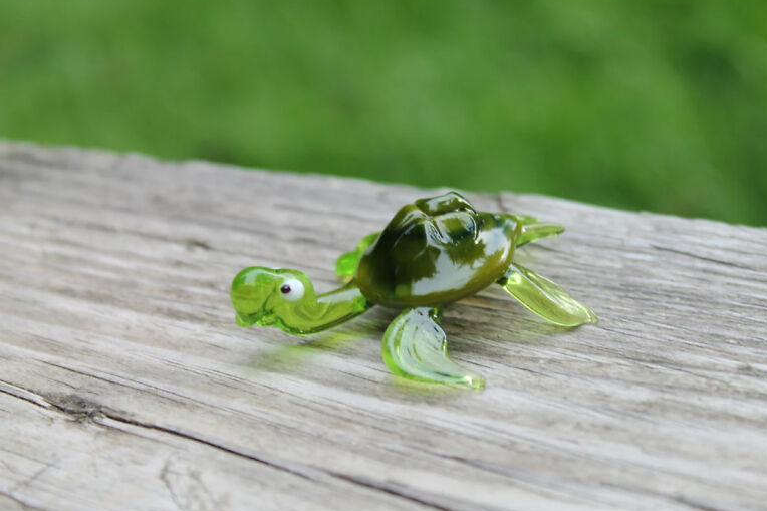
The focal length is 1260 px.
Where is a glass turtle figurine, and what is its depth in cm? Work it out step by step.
Pixel: (414, 282)
Opposite edges: (233, 306), (561, 288)
Size in pixels = √((561 - 233)² + (306 - 288)²) = 328 px
Real size ≈ 4.6 cm
Distance from the camera = focal length · real size / size in pixels = 1260 · 4.6 / 328 = 17.7 cm
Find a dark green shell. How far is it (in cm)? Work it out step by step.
Pixel: (436, 252)
Opposite edges: (355, 280), (520, 226)
Size in pixels = √((520 - 355)² + (280 - 226)²) = 174 px
Real size ≈ 2.4 cm
Distance from the camera = focal length · real size / size in pixels = 1260 · 2.4 / 174 = 17.4 cm
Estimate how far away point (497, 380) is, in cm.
16.3
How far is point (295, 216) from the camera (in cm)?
21.8
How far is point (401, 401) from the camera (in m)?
0.161
